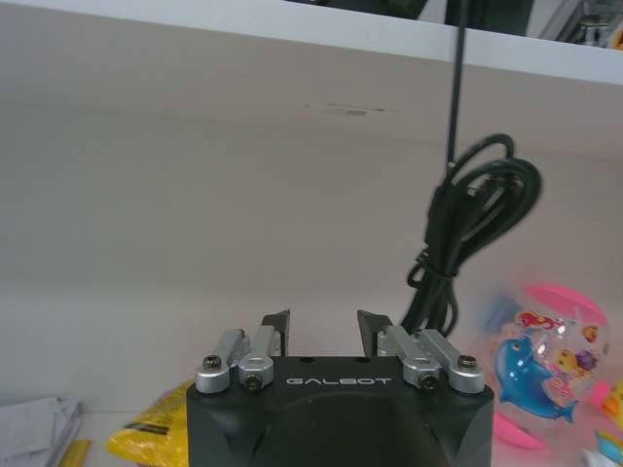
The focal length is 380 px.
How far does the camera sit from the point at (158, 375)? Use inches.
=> Roughly 18.1 inches
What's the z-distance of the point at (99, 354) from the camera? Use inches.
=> Roughly 17.6 inches
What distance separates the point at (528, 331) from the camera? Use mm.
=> Roughly 435 millimeters
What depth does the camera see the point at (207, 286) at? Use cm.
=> Roughly 45.4 centimeters
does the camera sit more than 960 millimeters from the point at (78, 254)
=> No
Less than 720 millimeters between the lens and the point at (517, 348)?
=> Yes
